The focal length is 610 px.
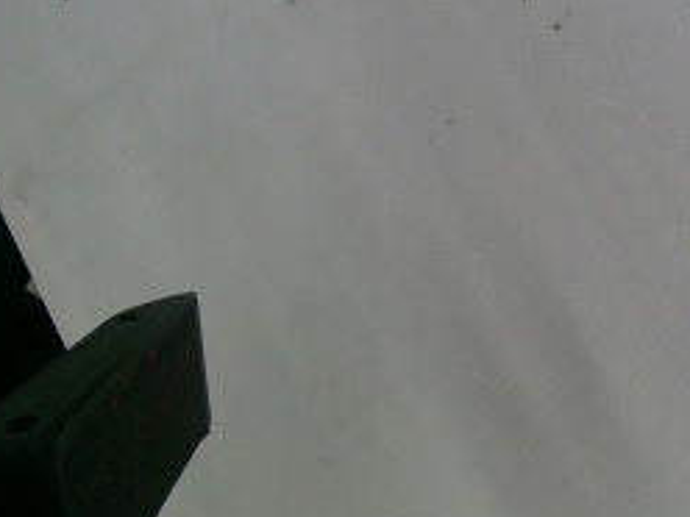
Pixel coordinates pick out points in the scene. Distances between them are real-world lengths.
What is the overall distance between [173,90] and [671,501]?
201 mm

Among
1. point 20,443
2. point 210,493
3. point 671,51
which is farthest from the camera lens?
point 210,493

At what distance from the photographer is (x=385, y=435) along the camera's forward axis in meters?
0.18

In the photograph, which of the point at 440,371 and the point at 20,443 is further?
the point at 440,371

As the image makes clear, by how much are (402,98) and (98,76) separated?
0.338ft

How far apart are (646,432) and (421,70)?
12.8 cm

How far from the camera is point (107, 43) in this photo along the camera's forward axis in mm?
214

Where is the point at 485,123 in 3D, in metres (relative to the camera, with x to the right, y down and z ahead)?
(0.043, -0.041, 0.182)

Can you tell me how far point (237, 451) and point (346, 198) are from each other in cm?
8.8

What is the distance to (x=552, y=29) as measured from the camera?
179mm

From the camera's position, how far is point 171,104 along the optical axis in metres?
0.21

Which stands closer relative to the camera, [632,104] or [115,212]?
[632,104]

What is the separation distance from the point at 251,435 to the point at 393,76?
12.1cm

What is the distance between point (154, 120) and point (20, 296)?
0.268ft

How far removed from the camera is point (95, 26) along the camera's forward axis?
21.6 cm

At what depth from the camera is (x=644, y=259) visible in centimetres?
16.9

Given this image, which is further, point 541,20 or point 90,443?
point 541,20

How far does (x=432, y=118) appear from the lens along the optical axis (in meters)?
0.19

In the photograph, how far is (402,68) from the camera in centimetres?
18.9

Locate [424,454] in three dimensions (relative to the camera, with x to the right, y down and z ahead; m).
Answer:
(0.024, 0.060, 0.181)

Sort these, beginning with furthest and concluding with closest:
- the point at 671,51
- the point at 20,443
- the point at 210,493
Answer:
1. the point at 210,493
2. the point at 671,51
3. the point at 20,443

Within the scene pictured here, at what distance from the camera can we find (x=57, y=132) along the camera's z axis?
0.22 metres

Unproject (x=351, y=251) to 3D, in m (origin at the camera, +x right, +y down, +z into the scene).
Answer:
(0.003, -0.002, 0.190)
